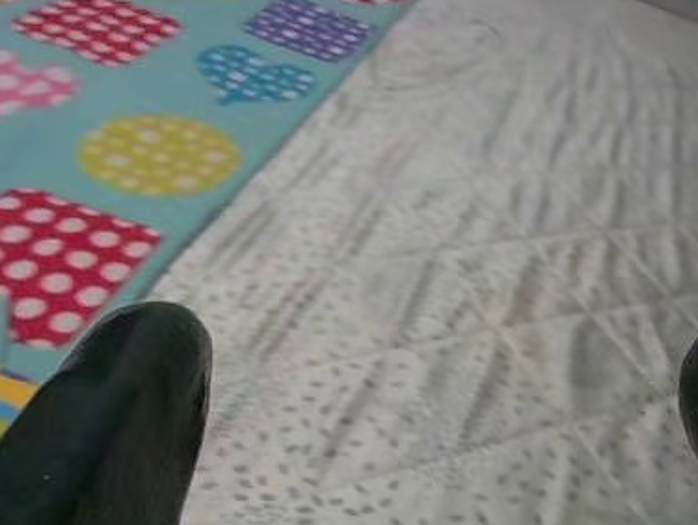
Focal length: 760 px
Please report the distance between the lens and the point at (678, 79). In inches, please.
~42.0 inches
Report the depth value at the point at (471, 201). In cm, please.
~71.4 centimeters
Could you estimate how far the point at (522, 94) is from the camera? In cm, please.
~91.5 centimeters
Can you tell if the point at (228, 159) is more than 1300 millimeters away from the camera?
nope
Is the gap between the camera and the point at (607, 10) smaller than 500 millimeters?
nope
